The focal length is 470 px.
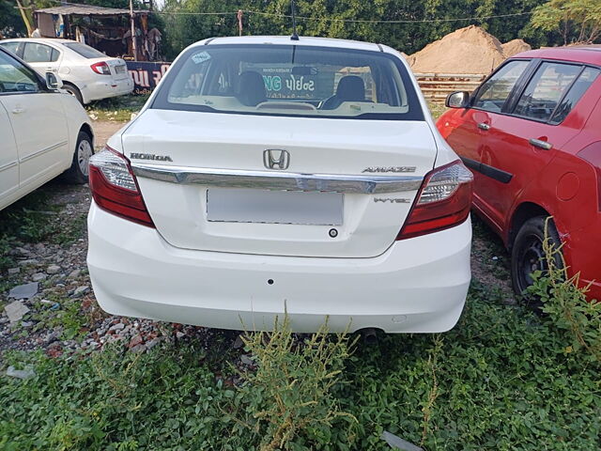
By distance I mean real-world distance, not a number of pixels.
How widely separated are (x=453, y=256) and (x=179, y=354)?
58.3 inches

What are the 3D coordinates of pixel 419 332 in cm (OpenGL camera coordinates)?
(53, -48, -212)

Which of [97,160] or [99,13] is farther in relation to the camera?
[99,13]

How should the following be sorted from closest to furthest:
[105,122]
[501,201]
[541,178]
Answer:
[541,178], [501,201], [105,122]

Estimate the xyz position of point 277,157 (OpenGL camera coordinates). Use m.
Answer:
(-0.09, 0.27, -1.87)

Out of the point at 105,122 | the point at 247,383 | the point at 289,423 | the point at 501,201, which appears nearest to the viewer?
the point at 289,423

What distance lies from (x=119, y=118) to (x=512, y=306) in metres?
9.80

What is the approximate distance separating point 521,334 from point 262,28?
39.6m

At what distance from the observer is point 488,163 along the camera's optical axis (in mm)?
3748

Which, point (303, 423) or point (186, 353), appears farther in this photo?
point (186, 353)

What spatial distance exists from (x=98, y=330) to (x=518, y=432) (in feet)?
7.47

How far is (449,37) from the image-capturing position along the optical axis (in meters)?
30.4

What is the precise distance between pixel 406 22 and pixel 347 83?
43.0 meters

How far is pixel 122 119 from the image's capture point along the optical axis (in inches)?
417

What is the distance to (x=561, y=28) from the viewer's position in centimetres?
4044

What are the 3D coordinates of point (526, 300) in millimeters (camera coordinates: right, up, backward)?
(1455, -481, -3039)

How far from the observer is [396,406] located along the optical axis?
221cm

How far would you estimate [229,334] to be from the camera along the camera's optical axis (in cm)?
271

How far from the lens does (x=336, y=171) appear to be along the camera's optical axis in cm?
187

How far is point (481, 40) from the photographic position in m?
28.5

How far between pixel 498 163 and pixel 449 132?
1.27m

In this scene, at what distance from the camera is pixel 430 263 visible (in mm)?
1960

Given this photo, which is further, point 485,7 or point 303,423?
point 485,7
